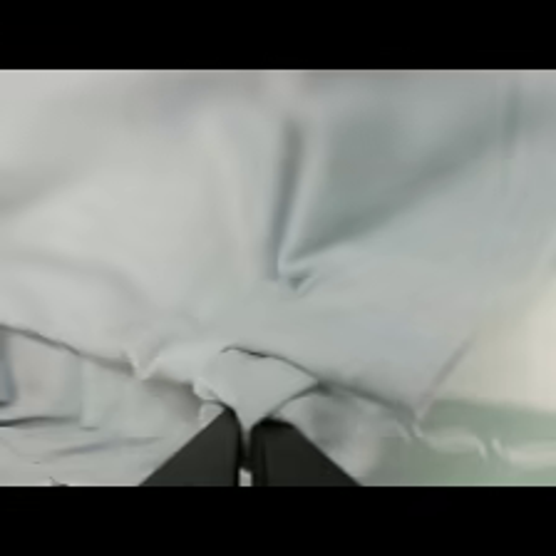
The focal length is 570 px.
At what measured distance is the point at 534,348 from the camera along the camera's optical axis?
23.4 centimetres

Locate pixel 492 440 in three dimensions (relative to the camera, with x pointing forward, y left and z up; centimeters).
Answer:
(25.3, -11.1, -5.8)

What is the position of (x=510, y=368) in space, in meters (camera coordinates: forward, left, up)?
(0.242, -0.114, -0.025)

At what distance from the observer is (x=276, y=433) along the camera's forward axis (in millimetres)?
165

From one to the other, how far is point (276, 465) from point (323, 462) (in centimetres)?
1.2

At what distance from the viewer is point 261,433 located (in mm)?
166

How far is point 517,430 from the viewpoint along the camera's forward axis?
24.6 cm

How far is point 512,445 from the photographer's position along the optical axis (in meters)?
0.25

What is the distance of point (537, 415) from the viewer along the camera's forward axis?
239 millimetres

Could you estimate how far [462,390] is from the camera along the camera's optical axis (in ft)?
0.84

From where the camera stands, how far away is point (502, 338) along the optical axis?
0.793ft

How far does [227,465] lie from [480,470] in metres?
0.16

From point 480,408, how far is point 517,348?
3.3 cm

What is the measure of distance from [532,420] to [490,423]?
1.7cm

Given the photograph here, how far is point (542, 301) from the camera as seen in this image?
9.06 inches

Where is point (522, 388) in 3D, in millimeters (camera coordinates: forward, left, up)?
(240, -118, -34)
